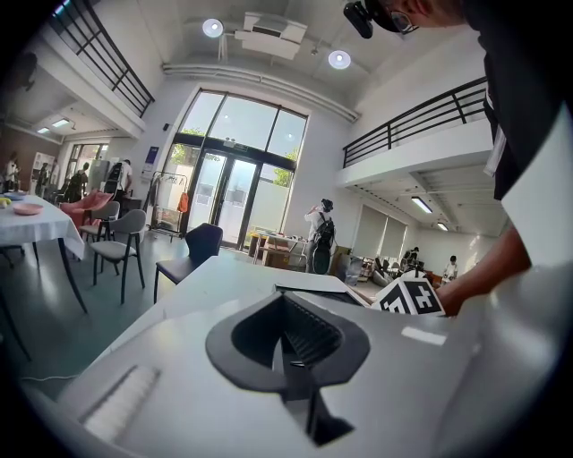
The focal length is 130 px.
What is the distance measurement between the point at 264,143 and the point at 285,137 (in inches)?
26.92

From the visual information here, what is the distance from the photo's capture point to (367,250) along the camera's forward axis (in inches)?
178.53

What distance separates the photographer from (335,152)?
385.4 cm

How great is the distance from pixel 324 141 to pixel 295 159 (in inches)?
44.89

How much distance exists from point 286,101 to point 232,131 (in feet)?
6.35

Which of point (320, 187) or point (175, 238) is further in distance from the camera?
point (320, 187)

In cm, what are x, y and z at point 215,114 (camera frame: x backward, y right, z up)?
(-304.7, -198.8, 329.3)

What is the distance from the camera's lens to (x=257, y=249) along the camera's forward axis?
2.66 metres

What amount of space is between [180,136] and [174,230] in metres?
2.65

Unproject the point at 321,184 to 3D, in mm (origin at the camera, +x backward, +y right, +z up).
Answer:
(-3844, 1150, 1257)

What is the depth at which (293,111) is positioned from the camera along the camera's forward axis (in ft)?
11.88

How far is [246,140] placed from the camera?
3.40 meters

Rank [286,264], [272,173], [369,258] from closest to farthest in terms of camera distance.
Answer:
1. [286,264]
2. [272,173]
3. [369,258]

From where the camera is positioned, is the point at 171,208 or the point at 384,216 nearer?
the point at 171,208

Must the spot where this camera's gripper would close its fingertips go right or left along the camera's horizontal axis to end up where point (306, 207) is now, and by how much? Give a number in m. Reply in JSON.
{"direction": "right", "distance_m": 0.658}

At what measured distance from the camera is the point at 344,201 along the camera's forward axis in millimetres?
4093

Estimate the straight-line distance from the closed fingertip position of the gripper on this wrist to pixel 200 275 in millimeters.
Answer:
462

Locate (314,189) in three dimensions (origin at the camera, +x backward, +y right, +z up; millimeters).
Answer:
(-3798, 915, 1098)

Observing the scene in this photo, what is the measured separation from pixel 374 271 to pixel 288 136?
5.39m

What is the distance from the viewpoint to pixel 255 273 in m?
0.60

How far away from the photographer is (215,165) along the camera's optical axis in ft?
10.62

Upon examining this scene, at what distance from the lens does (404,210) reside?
14.976ft

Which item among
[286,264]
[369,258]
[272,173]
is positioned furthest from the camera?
[369,258]

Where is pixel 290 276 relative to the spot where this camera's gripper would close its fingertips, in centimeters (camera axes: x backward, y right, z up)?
(-54.3, 2.9, -19.8)

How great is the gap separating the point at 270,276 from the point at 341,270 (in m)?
3.87

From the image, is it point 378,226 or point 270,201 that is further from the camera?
point 378,226

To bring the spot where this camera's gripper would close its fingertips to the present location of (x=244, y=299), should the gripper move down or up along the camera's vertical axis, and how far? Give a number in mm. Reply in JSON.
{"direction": "down", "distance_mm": 173}
